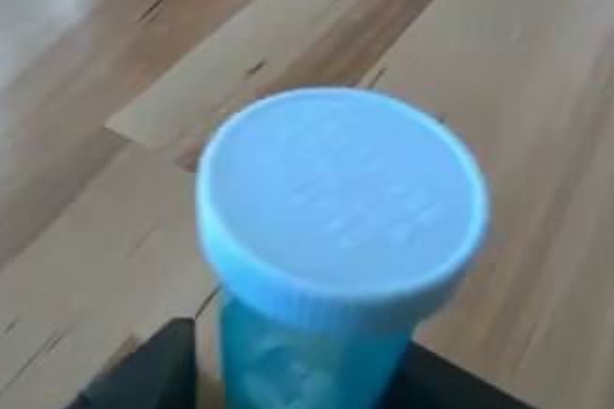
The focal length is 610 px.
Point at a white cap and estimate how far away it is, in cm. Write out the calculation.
Pixel: (340, 182)
Edges: (198, 211), (487, 211)
Size in the image = 487 - 198 = 289 px
Real size ~ 2.6 cm
Distance = focal length * real size / size in the image = 610 * 2.6 / 289 = 5.5 cm
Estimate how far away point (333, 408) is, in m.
0.076
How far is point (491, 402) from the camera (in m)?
0.074
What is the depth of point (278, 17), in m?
0.171
